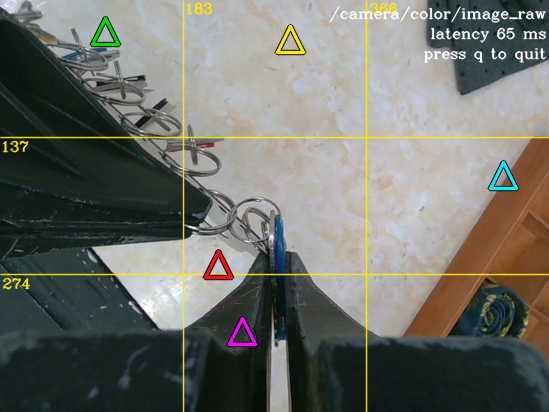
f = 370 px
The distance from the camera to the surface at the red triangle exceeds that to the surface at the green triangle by 2.3 inches.
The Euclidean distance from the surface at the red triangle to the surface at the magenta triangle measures 12.1 inches.
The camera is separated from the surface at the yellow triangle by 13.7 inches.
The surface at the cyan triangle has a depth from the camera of 16.7 inches.
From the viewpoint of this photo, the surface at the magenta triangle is 2.9 inches away.
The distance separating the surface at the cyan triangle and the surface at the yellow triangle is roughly 11.5 inches.
